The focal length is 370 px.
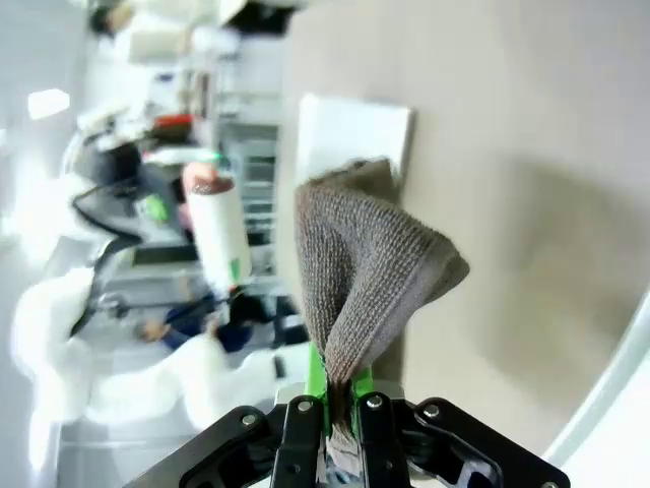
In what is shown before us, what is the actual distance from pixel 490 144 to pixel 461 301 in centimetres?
14.4

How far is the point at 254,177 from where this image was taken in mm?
2333

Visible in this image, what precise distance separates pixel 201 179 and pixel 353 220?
0.835 feet

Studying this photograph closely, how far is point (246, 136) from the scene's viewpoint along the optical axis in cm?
252.5

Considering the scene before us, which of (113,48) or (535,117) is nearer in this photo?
(535,117)

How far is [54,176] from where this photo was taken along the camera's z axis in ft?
10.902

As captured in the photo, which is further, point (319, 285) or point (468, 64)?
point (468, 64)

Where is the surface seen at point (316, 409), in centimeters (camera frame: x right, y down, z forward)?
(-0.2, 4.3, 9.6)

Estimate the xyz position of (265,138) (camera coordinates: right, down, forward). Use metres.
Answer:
(-0.416, -0.784, 2.483)

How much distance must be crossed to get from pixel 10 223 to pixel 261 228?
2.250 m

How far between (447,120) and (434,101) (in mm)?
28

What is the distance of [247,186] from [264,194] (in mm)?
123

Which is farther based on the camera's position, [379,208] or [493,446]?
[379,208]

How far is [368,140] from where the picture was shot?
0.388 m

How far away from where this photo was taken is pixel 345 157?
1.323 feet

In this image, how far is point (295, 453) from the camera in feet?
0.257

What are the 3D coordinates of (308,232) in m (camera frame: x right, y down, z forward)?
(-0.006, -0.006, 0.121)

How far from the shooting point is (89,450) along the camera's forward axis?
2704 millimetres

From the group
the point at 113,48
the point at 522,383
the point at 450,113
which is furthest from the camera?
the point at 113,48

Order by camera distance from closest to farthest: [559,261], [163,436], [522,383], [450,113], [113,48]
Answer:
1. [559,261]
2. [522,383]
3. [450,113]
4. [163,436]
5. [113,48]

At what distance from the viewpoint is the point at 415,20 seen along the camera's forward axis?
337mm

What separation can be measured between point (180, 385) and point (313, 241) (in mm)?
792

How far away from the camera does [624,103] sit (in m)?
0.163
